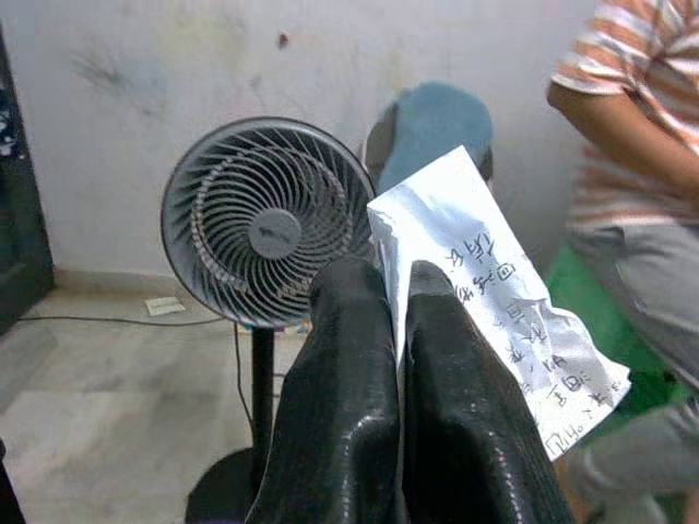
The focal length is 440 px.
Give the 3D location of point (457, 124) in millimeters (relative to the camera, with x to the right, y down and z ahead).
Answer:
(304, -374, 1234)

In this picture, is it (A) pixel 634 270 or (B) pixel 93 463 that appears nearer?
(A) pixel 634 270

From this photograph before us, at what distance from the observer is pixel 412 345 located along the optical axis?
0.220ft

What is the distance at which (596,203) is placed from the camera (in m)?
0.821

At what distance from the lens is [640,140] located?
0.712m

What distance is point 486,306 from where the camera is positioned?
0.361ft

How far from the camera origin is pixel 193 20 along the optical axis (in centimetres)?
117.1

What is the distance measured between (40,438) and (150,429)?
0.217 m

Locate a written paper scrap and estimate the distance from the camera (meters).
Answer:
(498,312), 0.110 meters

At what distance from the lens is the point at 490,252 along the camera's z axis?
0.351 feet

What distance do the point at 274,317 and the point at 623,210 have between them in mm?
630

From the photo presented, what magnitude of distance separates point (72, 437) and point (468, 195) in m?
1.140

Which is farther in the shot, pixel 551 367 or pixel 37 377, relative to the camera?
pixel 37 377

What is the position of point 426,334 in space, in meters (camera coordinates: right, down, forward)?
(0.012, 0.011, 0.067)

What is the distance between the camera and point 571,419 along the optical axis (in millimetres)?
107

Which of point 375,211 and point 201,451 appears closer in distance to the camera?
point 375,211

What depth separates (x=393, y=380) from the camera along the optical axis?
0.200 ft

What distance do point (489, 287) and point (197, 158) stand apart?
44.5 centimetres
